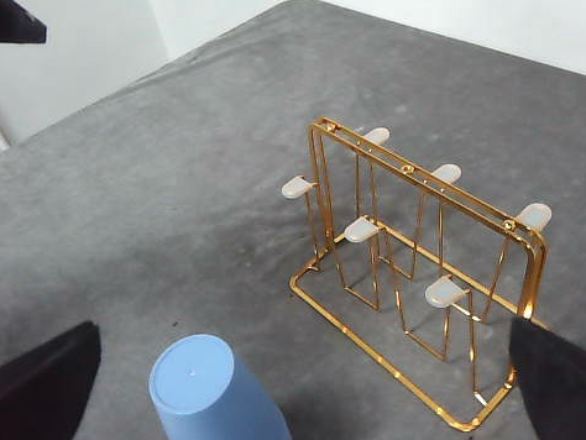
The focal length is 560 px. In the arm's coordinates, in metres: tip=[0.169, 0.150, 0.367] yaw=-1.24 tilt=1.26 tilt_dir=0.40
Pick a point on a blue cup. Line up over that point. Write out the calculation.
Blue cup: pixel (226, 430)
Where the gripper would land: below the image
Offset right in the image ≈ -0.092 m
Offset up in the image ≈ 0.108 m
Image right, in the arm's axes = (cos(yaw), sin(yaw)) = (cos(-1.24), sin(-1.24)) = (0.325, -0.946)
Image up, in the arm's axes = (-sin(yaw), cos(yaw)) = (0.946, 0.325)
Move = offset right × image right + offset up × image up = -0.092 × (0.325, -0.946) + 0.108 × (0.946, 0.325) = (0.072, 0.122) m
Goal = tip + move = (0.169, 0.150) + (0.072, 0.122) = (0.241, 0.272) m
Distance to move = √(0.072² + 0.122²) = 0.142 m
Lined up already (within 0.02 m)? 0.142 ≥ 0.02, so no
